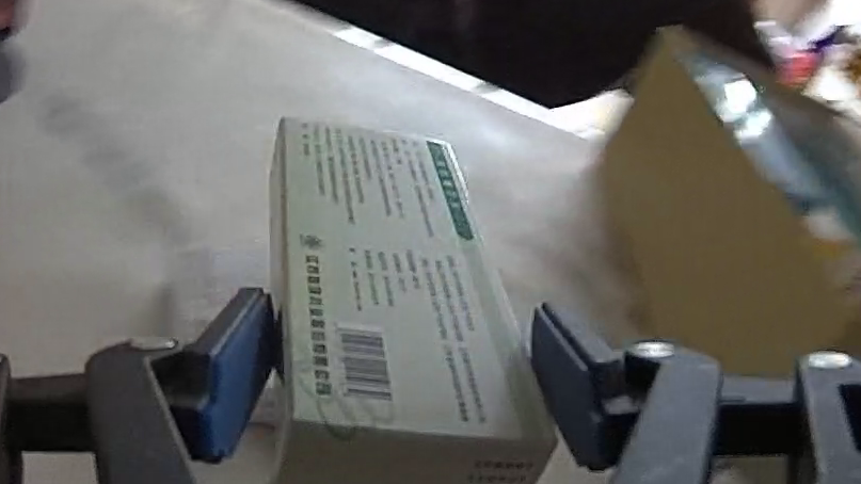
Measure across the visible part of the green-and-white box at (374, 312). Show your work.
Physical size ≈ 4.4 cm
Endpoints: (276, 312), (511, 312)
Apparent size = 511 - 276 = 235 px
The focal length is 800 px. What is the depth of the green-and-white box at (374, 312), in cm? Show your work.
Depth = focal length * physical size / apparent size = 800 * 4.4 / 235 = 15.0 cm
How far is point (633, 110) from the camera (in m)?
0.515
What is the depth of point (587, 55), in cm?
107.5
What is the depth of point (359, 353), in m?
0.132
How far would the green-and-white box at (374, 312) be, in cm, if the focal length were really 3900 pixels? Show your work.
Depth = focal length * physical size / apparent size = 3900 * 4.4 / 235 = 73.0 cm
